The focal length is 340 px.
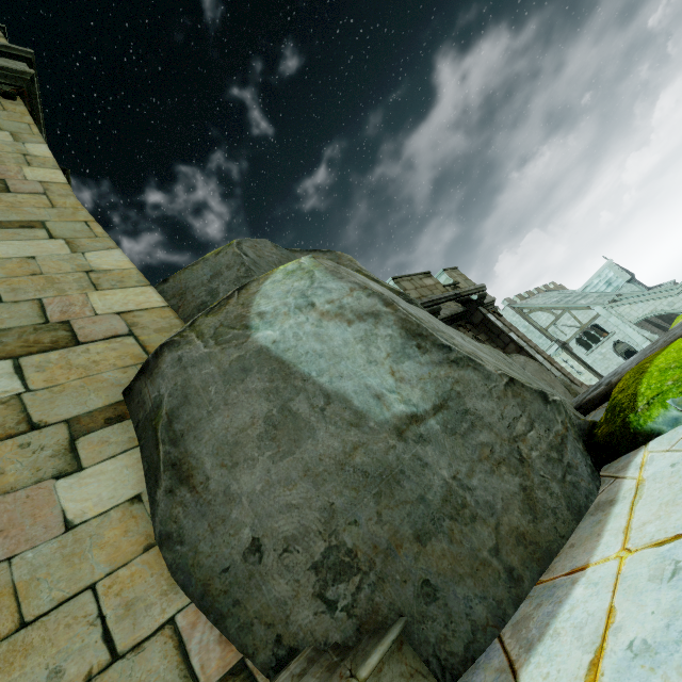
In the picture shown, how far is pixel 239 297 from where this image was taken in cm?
256

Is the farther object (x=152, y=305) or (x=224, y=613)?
(x=152, y=305)

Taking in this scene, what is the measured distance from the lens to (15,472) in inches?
71.6

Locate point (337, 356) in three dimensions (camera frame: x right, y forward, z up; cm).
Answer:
(-2, 217, -10)

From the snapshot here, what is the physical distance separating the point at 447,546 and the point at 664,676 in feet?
3.02

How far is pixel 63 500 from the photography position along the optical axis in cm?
180

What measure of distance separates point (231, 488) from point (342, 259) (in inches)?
175

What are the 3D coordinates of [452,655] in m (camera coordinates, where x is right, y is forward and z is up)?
(0.51, 1.56, -1.44)

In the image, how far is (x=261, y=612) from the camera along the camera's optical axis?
1638 mm

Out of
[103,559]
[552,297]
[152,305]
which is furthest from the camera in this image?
[552,297]

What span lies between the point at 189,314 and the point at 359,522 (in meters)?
2.99

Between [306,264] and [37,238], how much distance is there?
9.05ft

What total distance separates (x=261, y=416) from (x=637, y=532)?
1.87m

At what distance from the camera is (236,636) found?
1604 millimetres

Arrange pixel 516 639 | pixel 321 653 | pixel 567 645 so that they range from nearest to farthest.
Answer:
pixel 567 645
pixel 516 639
pixel 321 653

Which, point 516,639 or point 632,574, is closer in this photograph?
point 632,574

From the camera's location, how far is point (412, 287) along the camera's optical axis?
11031 mm

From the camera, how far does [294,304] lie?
7.87ft

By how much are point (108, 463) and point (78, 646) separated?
85 cm

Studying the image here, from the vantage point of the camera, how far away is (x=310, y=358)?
2166 mm

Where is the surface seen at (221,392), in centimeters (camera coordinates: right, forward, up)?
(-73, 208, -32)

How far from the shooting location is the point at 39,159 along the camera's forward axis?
171 inches

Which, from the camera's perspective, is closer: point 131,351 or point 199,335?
point 199,335
